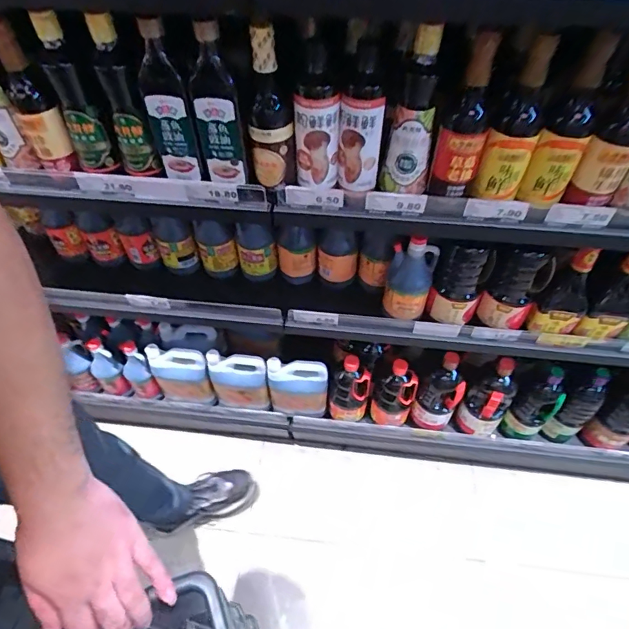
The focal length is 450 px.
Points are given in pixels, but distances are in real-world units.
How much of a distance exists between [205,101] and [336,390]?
2.337 ft

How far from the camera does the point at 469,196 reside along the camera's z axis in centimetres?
66.2

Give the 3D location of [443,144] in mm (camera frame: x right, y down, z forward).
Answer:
(176, -232, 607)

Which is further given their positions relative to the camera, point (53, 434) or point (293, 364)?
point (293, 364)

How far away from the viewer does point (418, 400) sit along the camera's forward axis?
1097 millimetres

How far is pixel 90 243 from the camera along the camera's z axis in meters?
0.991

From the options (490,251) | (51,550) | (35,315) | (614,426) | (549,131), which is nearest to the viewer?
(35,315)

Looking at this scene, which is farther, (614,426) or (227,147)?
(614,426)

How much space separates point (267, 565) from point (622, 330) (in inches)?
37.16

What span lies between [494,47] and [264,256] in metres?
0.566

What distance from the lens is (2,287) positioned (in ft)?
0.932

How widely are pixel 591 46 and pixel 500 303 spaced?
1.373 feet

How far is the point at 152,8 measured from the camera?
524mm

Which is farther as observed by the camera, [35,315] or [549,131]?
[549,131]

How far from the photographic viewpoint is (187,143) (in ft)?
2.133

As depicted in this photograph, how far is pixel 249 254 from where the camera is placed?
95.2 centimetres

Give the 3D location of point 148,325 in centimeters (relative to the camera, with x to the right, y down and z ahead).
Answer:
(-43.9, 3.0, 117.6)

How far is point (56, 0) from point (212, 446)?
1.100 metres

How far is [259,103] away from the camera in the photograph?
0.605m

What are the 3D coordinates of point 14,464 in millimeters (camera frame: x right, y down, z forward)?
(-221, 110, 327)

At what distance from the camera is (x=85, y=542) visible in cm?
37.3

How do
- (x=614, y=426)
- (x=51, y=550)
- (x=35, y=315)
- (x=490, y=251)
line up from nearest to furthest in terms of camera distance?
(x=35, y=315) < (x=51, y=550) < (x=490, y=251) < (x=614, y=426)

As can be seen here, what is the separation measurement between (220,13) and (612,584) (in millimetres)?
1349
